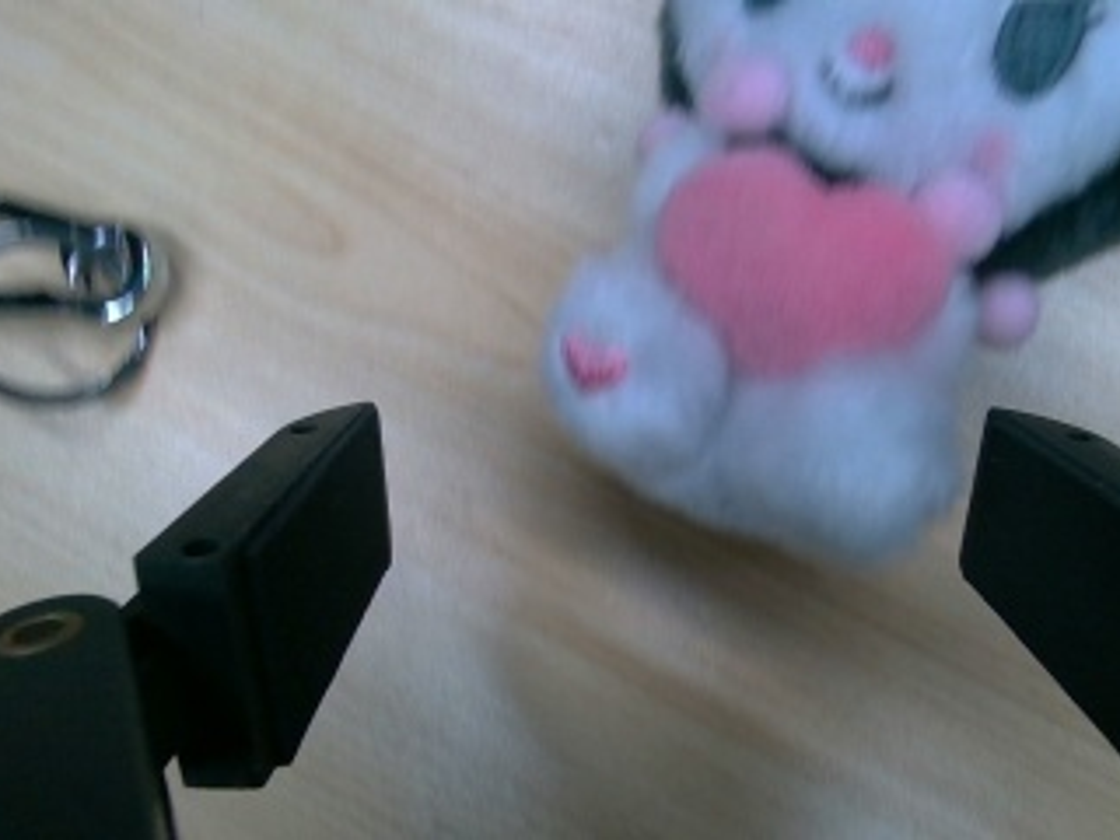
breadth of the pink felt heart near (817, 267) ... 2.3 cm.
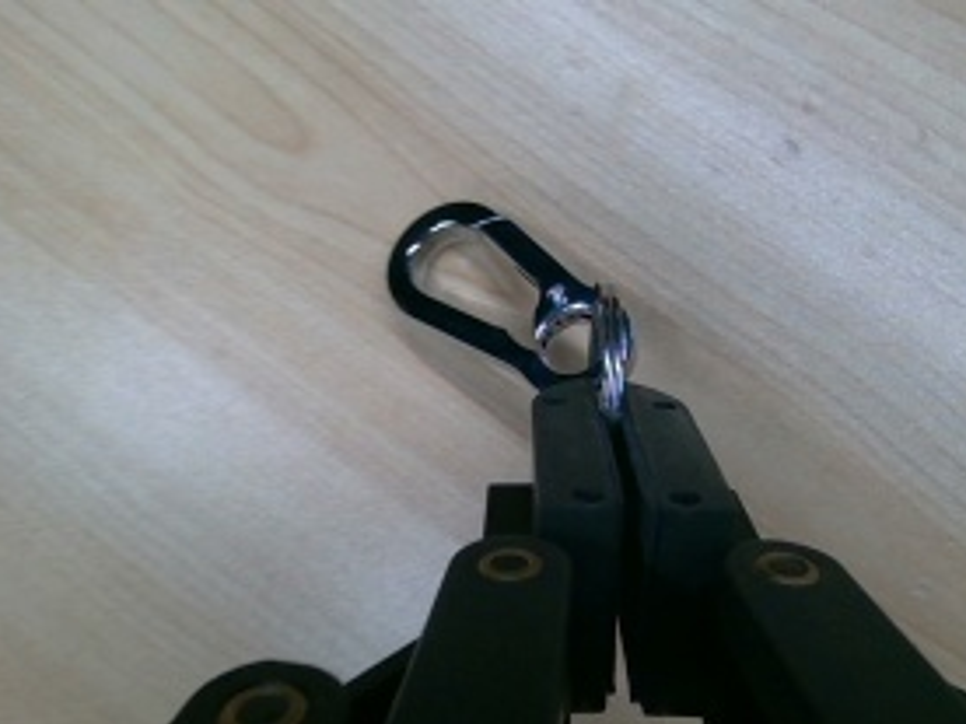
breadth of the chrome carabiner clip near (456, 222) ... 2.0 cm.
